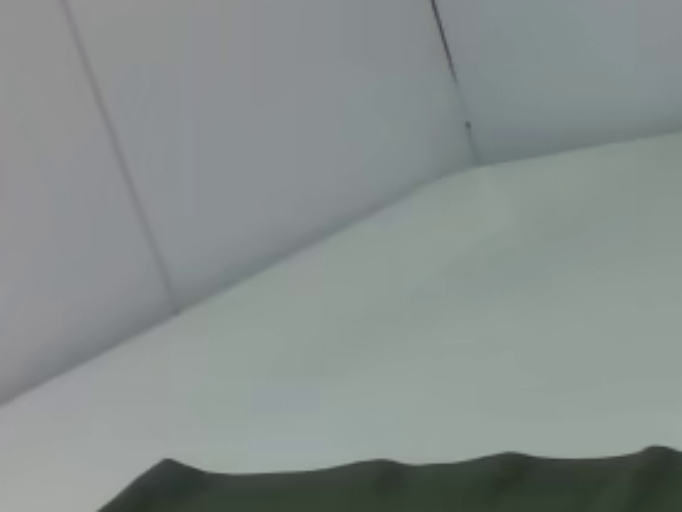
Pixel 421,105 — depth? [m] 1.382 m
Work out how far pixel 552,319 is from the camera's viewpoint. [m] 0.816 m
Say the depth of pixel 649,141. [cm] 125.5 cm
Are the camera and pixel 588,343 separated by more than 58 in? no
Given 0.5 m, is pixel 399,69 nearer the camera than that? no
